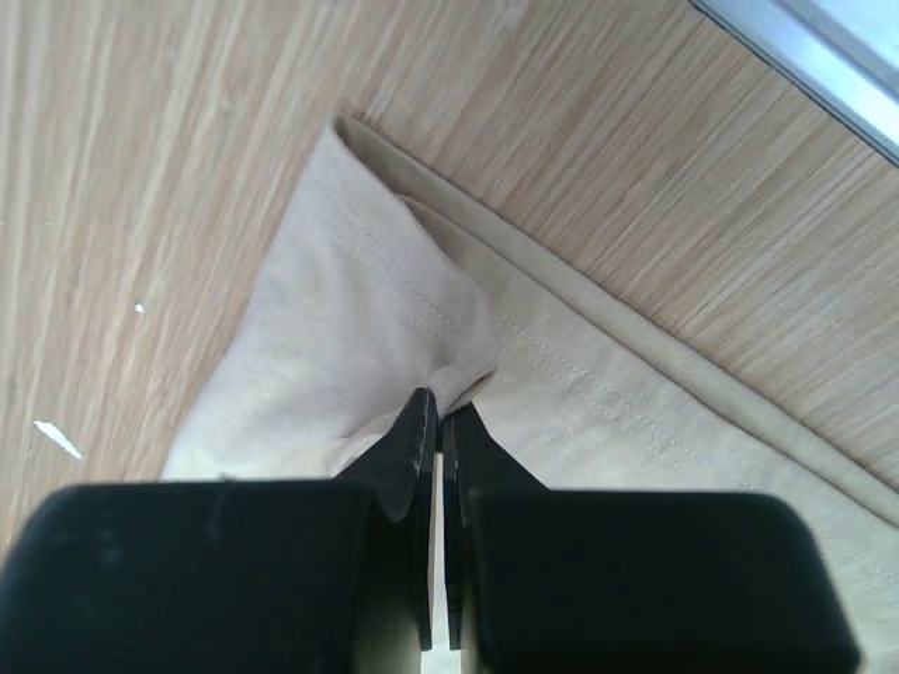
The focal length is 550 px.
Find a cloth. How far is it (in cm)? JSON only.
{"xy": [395, 287], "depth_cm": 16.6}
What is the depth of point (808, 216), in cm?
12.7
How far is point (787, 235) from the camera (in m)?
0.130
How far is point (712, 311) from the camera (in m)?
0.144
